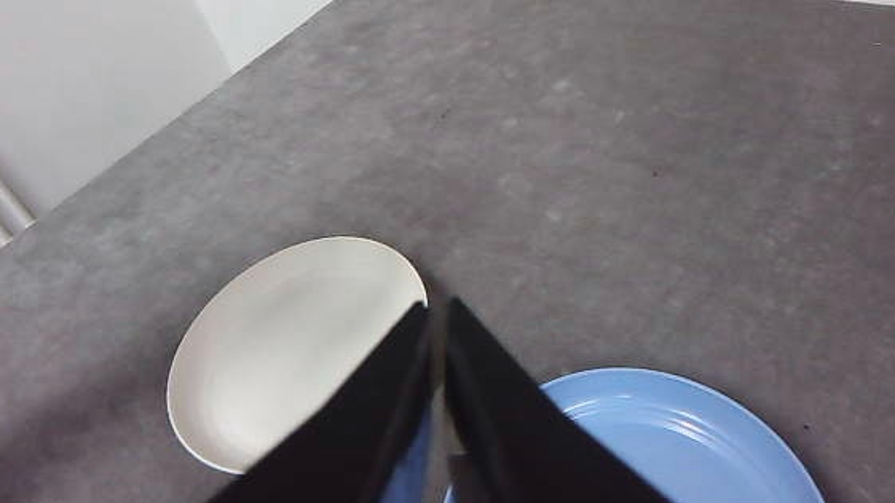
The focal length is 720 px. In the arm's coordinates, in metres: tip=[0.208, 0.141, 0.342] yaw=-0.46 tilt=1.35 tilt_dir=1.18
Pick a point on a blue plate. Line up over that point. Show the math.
Blue plate: at (661, 459)
Where the gripper would land: below the picture
Gap right in the picture ~ 0.040 m
Gap up in the picture ~ 0.154 m
Picture right, in the arm's axes = (cos(yaw), sin(yaw)) = (cos(-0.46), sin(-0.46)) = (0.896, -0.444)
Picture up, in the arm's axes = (-sin(yaw), cos(yaw)) = (0.444, 0.896)
Move = gap right * picture right + gap up * picture up = 0.040 * (0.896, -0.444) + 0.154 * (0.444, 0.896) = (0.104, 0.120) m
Target = tip + move = (0.208, 0.141) + (0.104, 0.120) = (0.312, 0.261) m
Distance to move = sqrt(0.104**2 + 0.120**2) = 0.159 m
Lined up to begin with (within 0.02 m)? 0.159 >= 0.02, so no
